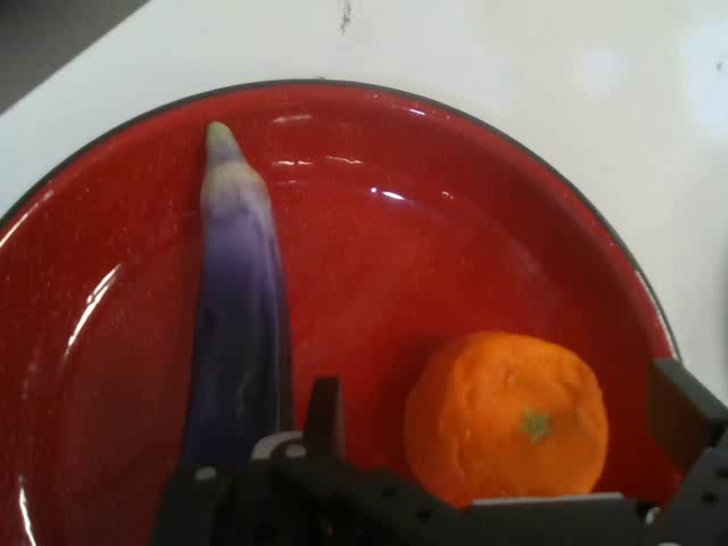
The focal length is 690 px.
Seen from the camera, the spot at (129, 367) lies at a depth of 243 millimeters.
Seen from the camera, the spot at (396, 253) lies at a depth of 262 millimeters.
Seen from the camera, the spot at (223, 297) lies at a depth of 227 millimeters.
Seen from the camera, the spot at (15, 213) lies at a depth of 222 millimeters.
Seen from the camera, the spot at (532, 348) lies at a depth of 214 millimeters.
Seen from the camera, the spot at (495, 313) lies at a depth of 259 millimeters.
